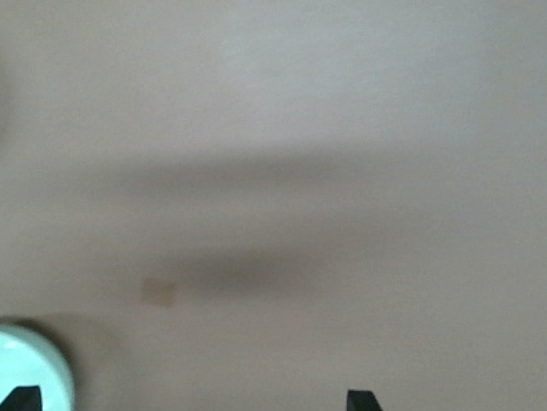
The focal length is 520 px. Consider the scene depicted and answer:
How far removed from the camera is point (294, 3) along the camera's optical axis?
1.322 ft

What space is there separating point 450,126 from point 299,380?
0.253 m

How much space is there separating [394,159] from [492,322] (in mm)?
165

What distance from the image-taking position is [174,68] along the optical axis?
41.1 cm

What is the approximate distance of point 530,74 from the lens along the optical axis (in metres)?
0.414

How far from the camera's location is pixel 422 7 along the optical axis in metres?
0.404

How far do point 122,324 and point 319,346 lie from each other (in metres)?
0.177

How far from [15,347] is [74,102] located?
0.728 feet

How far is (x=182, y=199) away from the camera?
1.417ft

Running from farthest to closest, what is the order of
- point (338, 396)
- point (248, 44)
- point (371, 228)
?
1. point (338, 396)
2. point (371, 228)
3. point (248, 44)

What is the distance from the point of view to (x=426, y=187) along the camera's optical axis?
1.412 ft

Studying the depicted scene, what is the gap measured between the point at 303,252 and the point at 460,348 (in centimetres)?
16.1

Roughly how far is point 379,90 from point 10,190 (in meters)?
0.321

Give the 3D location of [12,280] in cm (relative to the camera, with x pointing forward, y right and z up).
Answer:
(44.5, -23.4, -6.8)

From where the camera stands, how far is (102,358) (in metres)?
0.459

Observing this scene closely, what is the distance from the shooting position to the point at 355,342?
1.496 ft

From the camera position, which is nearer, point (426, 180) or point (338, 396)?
point (426, 180)

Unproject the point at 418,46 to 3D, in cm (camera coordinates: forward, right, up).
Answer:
(40.9, 11.1, 12.3)

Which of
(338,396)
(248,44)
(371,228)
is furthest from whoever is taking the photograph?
(338,396)

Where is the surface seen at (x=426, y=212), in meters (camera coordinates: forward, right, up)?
(0.434, 0.124, -0.006)

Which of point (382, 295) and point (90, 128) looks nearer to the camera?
point (90, 128)

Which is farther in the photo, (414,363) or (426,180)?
(414,363)

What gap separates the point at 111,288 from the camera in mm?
447
